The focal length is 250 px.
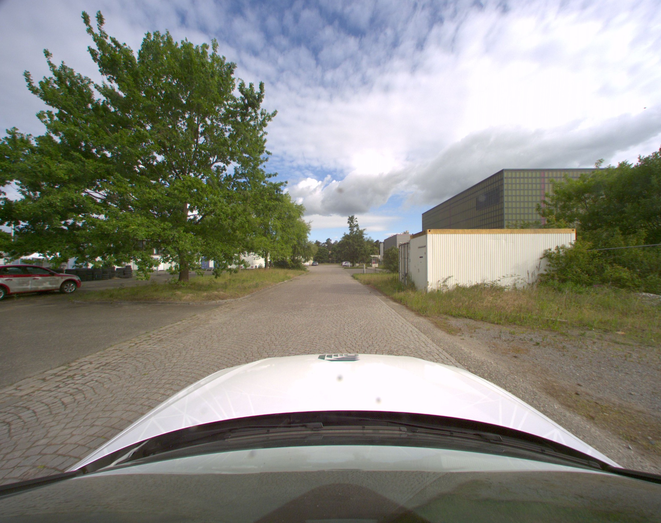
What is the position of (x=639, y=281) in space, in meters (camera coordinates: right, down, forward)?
(10.75, 0.75, 8.74)

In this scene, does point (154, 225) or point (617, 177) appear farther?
point (617, 177)

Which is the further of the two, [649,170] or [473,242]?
[649,170]

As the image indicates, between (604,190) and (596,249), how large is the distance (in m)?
5.81

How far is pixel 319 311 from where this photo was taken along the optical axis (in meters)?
7.58

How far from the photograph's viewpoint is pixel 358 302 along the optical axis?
907 centimetres

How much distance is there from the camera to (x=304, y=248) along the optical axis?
125 feet

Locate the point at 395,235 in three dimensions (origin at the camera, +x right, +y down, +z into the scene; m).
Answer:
(16.78, -6.73, 68.50)

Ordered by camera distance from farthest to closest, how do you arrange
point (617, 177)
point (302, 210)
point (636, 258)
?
1. point (302, 210)
2. point (617, 177)
3. point (636, 258)

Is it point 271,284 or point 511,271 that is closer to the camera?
point 511,271

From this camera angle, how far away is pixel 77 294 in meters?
10.8

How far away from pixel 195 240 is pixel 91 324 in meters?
4.22

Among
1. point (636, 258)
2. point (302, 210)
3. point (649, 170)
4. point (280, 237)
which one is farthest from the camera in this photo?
point (302, 210)

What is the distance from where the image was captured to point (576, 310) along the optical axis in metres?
6.54

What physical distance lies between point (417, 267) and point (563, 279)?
550cm

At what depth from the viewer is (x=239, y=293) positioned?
11.2 m

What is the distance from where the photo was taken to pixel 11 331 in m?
5.49

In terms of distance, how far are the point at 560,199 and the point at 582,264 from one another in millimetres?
7761

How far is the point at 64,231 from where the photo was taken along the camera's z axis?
11.5m

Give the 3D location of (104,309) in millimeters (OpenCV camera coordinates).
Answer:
(-7544, 1591, 8089)

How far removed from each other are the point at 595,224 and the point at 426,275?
9886 mm

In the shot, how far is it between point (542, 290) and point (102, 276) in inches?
1162

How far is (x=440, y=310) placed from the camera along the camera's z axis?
23.7 feet
